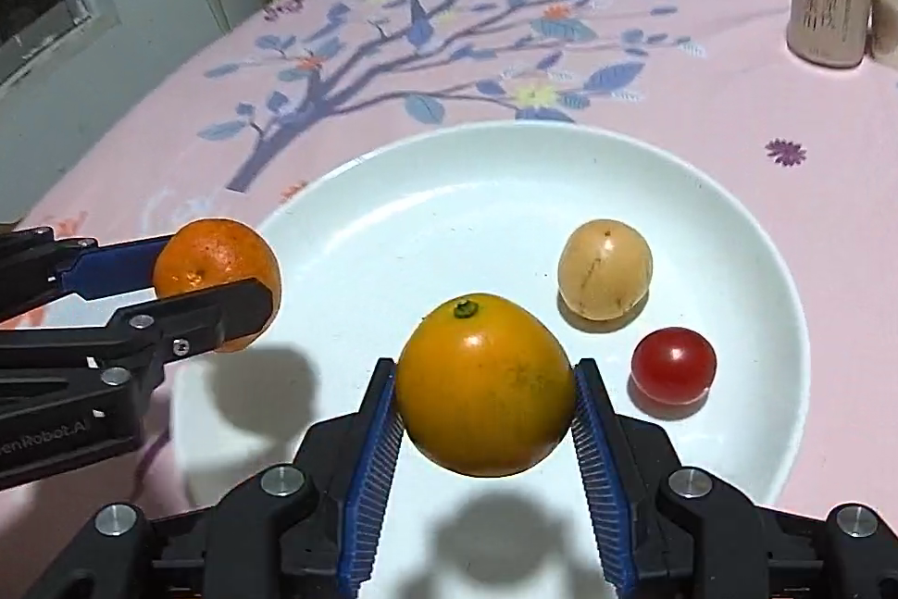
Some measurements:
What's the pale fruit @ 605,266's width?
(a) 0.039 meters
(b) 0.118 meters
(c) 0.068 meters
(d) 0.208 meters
(a)
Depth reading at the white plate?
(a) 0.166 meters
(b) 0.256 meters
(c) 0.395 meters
(a)
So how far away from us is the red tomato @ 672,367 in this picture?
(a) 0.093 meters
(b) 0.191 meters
(b)
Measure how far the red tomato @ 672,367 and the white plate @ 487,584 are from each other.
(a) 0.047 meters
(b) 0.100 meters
(b)
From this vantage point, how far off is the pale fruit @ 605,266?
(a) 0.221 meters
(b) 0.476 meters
(a)
